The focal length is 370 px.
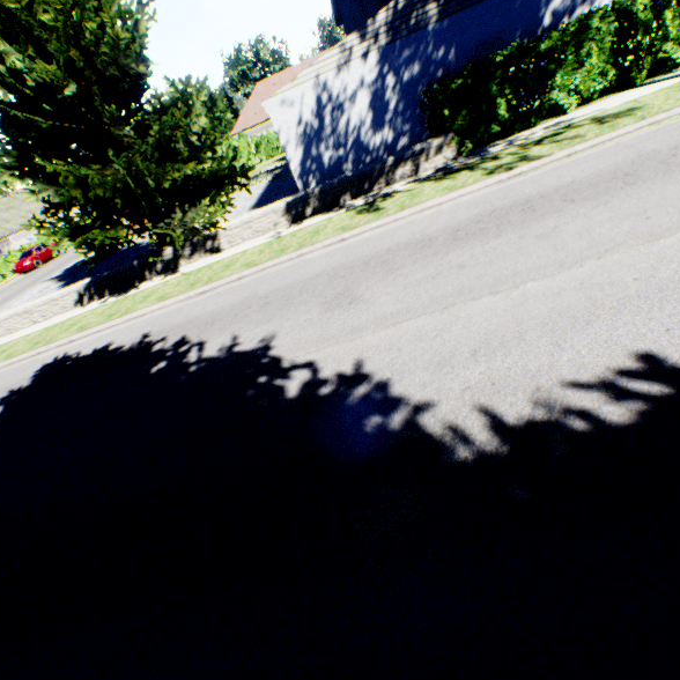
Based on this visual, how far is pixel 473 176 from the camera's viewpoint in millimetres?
8962

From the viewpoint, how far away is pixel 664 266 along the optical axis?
4.21 meters

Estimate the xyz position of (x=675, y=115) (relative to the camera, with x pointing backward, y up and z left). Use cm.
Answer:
(-776, 467, -697)

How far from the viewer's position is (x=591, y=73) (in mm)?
10139

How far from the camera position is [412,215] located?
8.62 meters

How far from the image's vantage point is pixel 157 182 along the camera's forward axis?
34.2 feet

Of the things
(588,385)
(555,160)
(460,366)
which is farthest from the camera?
(555,160)

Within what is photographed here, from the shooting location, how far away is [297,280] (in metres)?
7.87

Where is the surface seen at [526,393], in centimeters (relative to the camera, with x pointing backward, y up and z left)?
(-348, -50, -173)

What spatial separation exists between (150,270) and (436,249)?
9833mm

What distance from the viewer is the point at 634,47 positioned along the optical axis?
10.5 m

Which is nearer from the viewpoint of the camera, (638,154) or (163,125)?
(638,154)

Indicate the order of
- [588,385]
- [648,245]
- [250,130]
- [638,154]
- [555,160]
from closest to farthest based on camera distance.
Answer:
[588,385] → [648,245] → [638,154] → [555,160] → [250,130]

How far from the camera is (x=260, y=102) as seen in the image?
161ft

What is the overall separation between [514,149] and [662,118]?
2.86 m

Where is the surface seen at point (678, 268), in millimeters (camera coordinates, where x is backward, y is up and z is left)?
(-4098, 779, -3691)

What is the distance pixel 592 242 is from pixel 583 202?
1.46m

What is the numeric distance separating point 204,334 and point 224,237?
5575 millimetres

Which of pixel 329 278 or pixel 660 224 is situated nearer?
pixel 660 224

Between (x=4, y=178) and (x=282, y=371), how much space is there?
410 inches

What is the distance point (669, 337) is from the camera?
343cm

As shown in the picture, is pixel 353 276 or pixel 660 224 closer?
pixel 660 224

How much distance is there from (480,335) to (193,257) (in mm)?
10410
